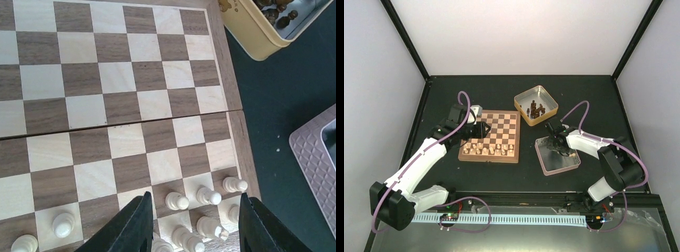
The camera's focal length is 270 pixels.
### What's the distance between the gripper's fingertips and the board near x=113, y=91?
172 mm

